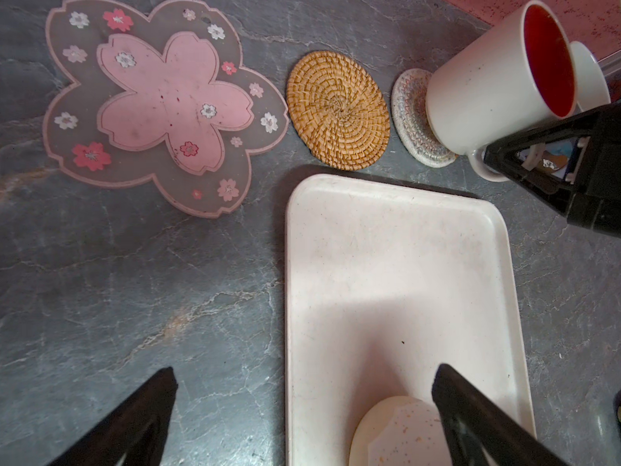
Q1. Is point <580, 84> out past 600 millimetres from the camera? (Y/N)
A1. N

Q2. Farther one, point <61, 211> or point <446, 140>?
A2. Point <446, 140>

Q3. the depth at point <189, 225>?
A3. About 174 millimetres

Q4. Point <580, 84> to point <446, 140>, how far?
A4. About 180 millimetres

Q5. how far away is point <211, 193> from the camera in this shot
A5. About 179 millimetres

